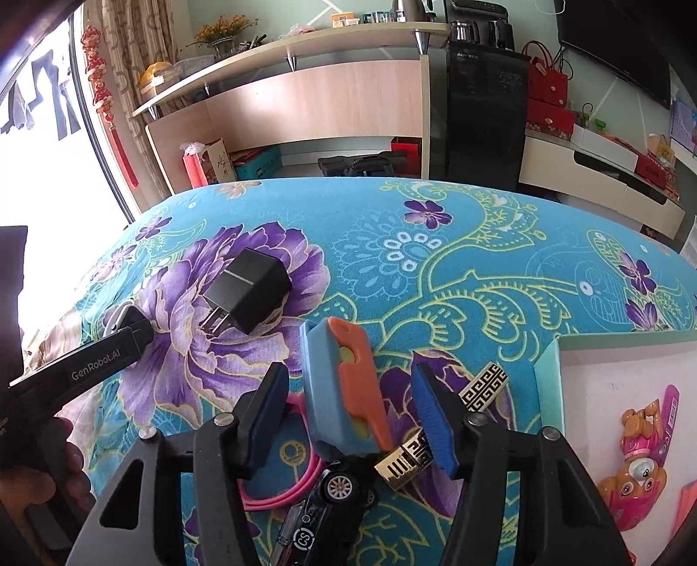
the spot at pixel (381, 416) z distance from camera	4.5 in
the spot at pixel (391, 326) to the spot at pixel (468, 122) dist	41.8 in
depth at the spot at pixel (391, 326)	6.3 in
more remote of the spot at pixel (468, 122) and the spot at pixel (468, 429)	the spot at pixel (468, 122)
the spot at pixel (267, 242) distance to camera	9.1 in
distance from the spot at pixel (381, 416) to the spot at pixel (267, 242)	7.1 in
